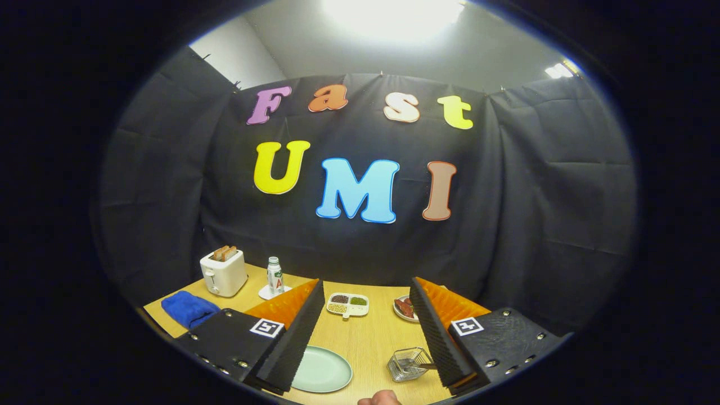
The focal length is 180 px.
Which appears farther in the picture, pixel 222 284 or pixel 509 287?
pixel 509 287

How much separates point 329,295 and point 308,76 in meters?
1.344

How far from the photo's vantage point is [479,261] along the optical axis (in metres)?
0.772

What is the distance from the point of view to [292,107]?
0.792m

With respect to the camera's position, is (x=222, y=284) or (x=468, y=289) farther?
(x=468, y=289)

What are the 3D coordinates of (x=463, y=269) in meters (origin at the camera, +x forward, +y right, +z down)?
(0.788, 0.494, 0.346)

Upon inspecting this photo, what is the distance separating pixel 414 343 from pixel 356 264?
0.483 meters

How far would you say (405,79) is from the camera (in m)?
0.777

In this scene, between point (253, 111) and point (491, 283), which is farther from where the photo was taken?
point (253, 111)

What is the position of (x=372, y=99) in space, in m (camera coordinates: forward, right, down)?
(0.780, 0.039, -0.644)

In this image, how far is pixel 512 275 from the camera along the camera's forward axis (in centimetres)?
63.1

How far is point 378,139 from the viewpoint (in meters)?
0.782

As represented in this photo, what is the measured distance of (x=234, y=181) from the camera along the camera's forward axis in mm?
816

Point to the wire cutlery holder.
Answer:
[409, 364]

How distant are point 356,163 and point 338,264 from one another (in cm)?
52.7

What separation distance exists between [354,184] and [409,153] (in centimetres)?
29.5

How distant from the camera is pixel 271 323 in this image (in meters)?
0.066

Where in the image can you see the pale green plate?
[321,369]

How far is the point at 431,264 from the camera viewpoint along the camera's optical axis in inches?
31.50
